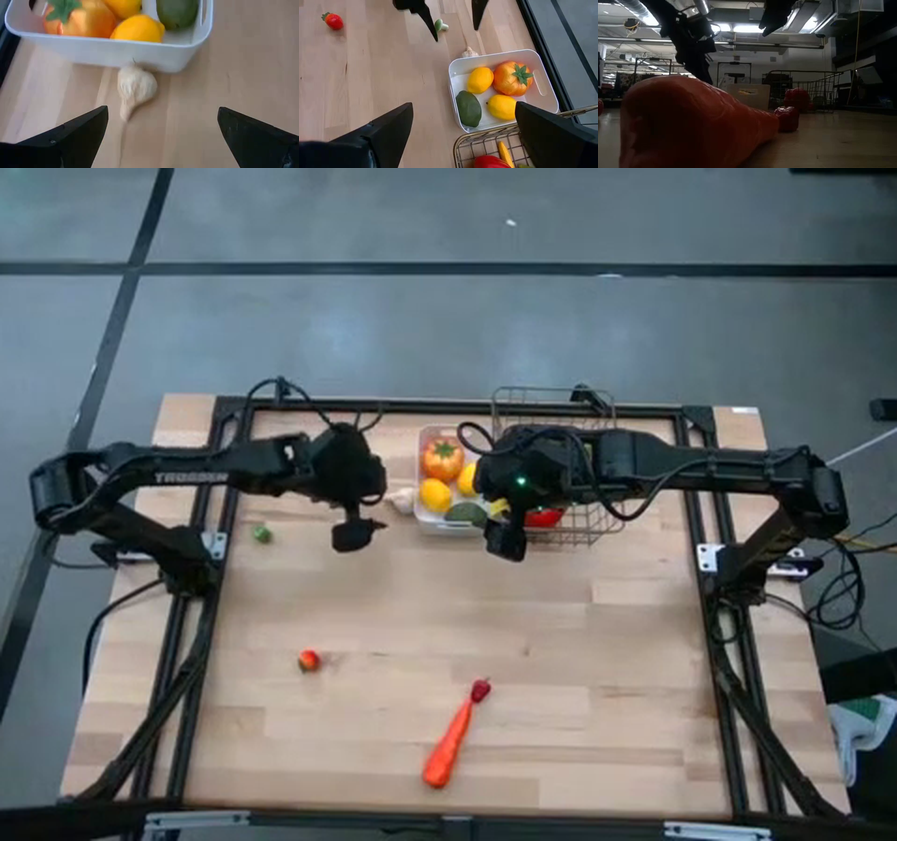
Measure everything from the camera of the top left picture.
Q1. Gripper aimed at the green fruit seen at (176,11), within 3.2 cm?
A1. no

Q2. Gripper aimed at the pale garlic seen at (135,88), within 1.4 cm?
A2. no

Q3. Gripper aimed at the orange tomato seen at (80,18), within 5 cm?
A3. no

